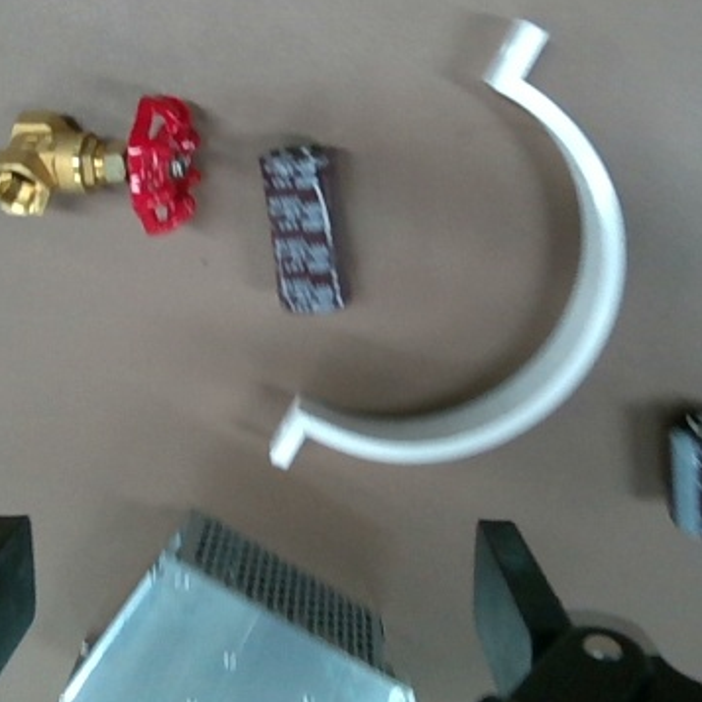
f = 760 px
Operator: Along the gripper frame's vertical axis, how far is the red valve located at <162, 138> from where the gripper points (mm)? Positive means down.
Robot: -100
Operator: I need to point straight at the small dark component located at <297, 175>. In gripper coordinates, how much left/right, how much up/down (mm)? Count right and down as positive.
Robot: [9, -88]
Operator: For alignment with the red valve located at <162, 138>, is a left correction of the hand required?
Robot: Yes.
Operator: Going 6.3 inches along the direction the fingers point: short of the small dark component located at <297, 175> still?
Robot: No.
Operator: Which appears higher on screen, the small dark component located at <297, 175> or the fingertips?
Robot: The small dark component located at <297, 175>.
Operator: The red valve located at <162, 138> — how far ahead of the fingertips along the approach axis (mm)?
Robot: 112
